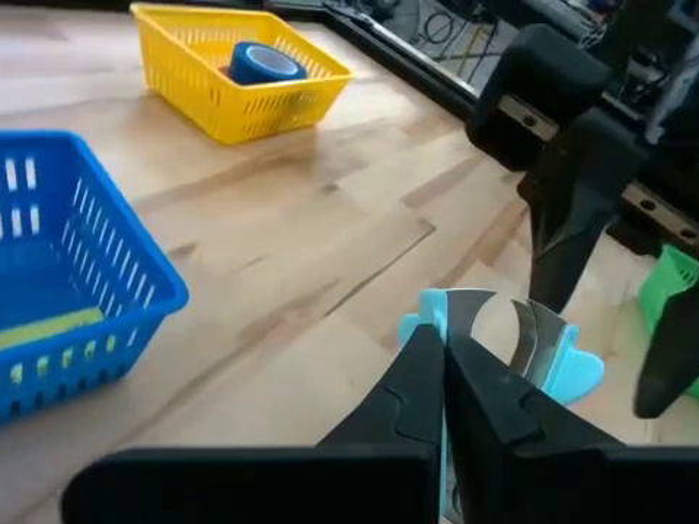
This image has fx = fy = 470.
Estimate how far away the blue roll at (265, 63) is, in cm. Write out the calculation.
True size ≈ 6.1 cm
Endpoints: (230, 63), (299, 63)
Size in pixels = 299 - 230 = 69 px
Distance = focal length * true size / size in pixels = 470 * 6.1 / 69 = 41.6 cm
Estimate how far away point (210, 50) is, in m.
0.441
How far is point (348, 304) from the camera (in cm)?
31.5
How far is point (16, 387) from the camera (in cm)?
16.7
